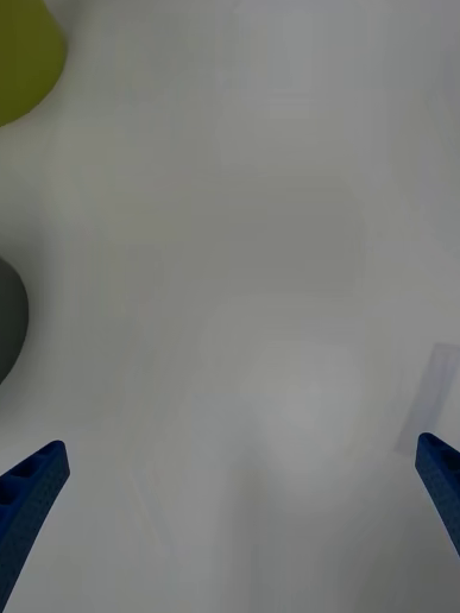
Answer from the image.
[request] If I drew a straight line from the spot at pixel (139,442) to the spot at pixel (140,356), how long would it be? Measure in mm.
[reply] 68 millimetres
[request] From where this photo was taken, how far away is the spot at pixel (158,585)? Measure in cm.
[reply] 31.7 centimetres
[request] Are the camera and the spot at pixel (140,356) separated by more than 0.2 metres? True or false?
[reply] True
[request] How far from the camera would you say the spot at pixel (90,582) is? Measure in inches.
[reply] 12.9 inches
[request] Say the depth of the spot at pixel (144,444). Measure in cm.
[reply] 35.5 centimetres
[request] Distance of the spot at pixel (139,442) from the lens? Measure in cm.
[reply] 35.6 centimetres
